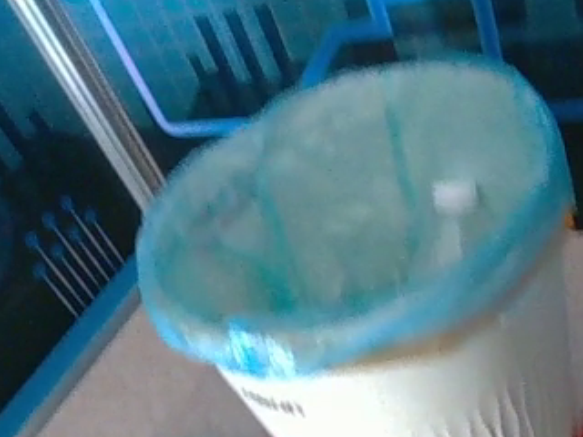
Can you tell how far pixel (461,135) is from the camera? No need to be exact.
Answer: About 53 centimeters.
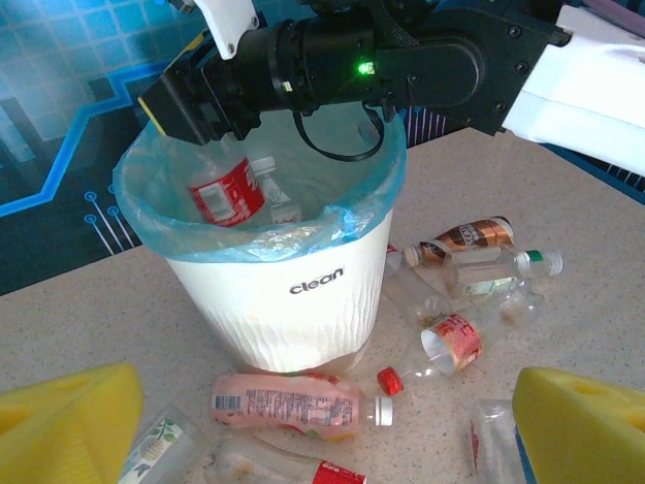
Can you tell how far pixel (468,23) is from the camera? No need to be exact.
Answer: About 20 centimeters.
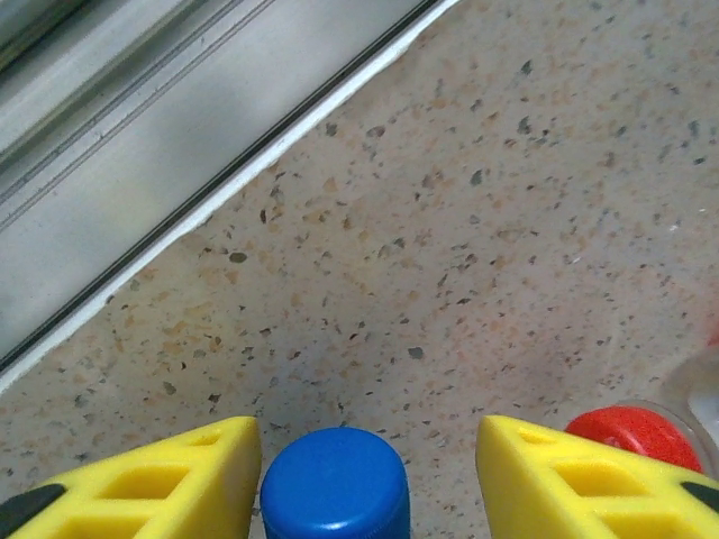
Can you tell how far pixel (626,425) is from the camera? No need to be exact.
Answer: About 11 centimeters.
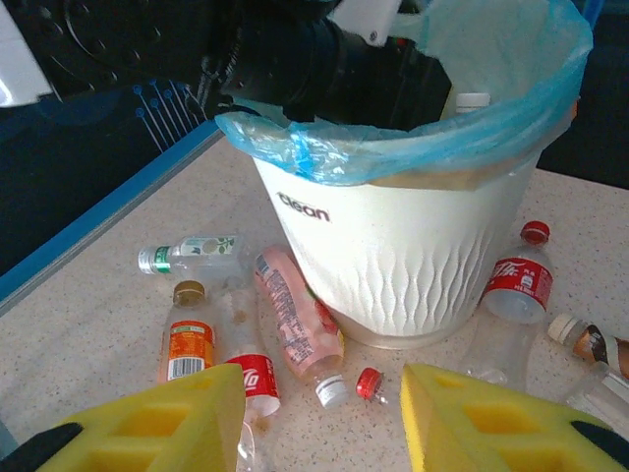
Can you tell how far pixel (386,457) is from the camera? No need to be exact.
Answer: About 37 centimeters.
